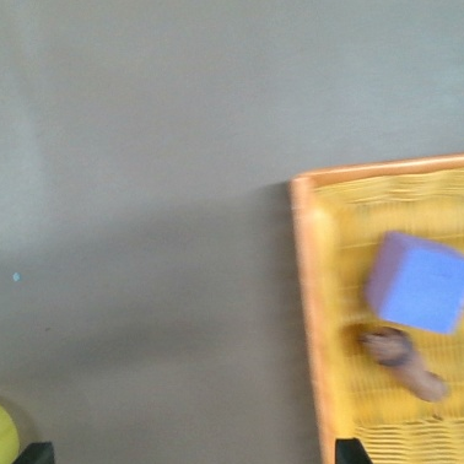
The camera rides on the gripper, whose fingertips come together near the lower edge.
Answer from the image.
**How far sideways must you move the gripper to be aligned with the purple cube? Report lengths in cm. Number only. Positive means right.**
16.0

**To aim straight at the purple cube, how far up or down in the gripper frame should the gripper travel? Report lengths in cm. Number only. Use signs: + is down.**
-2.9

**if the hand moves 50cm straight ahead, does it still fall short of the purple cube
Yes or no?**
No

